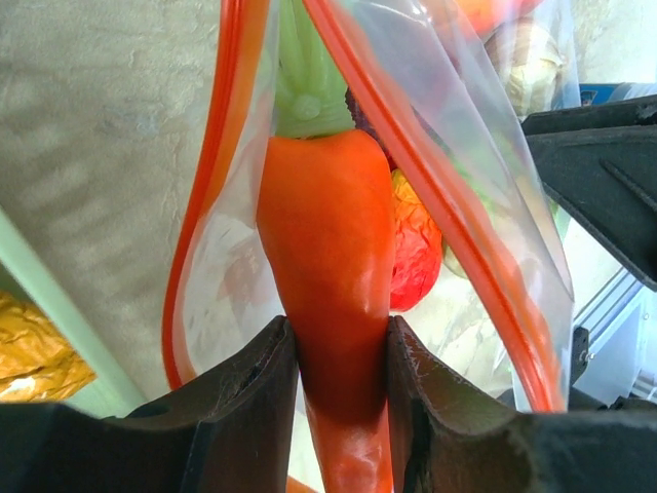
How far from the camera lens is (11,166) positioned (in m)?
0.163

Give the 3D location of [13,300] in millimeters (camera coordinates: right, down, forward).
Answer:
(-106, 18, 158)

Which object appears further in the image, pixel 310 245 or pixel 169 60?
pixel 169 60

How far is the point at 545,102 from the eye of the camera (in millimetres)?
217

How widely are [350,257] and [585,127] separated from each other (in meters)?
0.146

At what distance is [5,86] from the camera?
0.511ft

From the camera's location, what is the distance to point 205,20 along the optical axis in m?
0.184

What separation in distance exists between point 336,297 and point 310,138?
0.043 metres

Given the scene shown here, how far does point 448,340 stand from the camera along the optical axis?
0.349m

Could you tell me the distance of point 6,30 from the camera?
0.152m

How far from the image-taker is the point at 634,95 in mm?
293

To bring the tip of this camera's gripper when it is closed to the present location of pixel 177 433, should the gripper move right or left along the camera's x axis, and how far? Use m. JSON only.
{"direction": "left", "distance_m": 0.021}

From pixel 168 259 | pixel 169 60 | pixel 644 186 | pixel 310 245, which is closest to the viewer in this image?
pixel 310 245

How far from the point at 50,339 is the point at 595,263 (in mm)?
508

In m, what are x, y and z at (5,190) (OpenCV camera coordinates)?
(-0.113, -0.020, 0.164)

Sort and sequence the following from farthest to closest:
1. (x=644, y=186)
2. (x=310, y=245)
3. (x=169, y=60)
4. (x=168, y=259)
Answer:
(x=168, y=259) > (x=169, y=60) > (x=644, y=186) > (x=310, y=245)

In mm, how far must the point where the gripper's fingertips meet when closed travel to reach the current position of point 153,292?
100

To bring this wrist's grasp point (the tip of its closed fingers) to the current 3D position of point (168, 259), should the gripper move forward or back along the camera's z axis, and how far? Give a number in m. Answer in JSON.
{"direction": "forward", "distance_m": 0.055}

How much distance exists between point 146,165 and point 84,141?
0.91 inches

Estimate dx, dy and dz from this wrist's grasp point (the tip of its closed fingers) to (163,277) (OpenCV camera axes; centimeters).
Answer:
(-7.9, -1.1, 5.6)

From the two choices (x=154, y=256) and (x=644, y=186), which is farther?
(x=154, y=256)

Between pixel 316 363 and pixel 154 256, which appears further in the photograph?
pixel 154 256

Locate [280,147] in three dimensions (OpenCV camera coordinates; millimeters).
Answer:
(-12, -25, 113)

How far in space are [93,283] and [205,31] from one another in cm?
11.3

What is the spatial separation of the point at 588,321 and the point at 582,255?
0.104 metres

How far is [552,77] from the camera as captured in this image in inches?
8.49

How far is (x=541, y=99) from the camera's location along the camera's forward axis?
0.215 metres
